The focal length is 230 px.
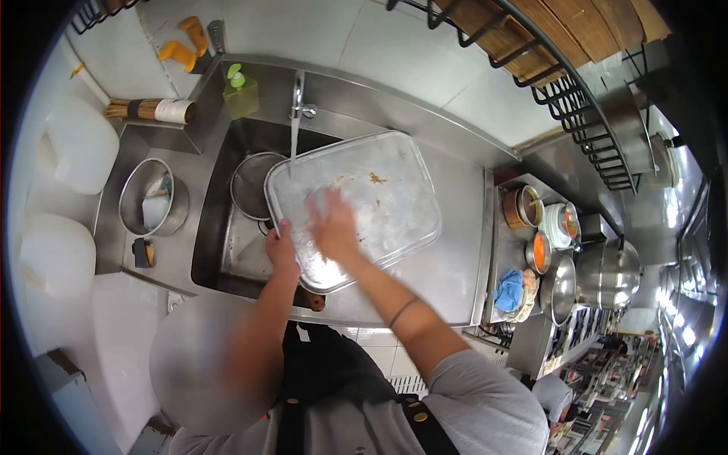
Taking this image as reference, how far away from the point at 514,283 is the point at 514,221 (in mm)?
226

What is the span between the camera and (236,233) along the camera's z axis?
73.5 cm

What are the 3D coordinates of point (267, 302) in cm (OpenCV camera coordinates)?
(-20.2, 15.4, 41.5)

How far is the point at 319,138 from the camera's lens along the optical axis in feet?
2.45

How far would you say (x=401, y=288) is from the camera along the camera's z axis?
0.45 metres

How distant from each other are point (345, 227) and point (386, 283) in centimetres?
16.7

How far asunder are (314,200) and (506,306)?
704 millimetres

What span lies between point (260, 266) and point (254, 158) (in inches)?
15.18

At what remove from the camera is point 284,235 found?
20.11 inches

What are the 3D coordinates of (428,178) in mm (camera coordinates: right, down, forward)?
(177, -139, 674)

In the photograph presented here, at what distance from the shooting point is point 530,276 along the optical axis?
0.74m

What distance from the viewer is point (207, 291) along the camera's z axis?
1.377 feet

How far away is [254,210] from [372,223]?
15.02 inches

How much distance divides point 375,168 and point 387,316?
0.38m

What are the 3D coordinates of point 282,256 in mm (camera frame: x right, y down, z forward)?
(-188, 68, 481)

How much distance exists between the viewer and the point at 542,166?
0.74 m

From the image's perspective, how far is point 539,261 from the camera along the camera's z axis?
78.2 centimetres

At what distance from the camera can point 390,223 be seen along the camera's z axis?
0.61m
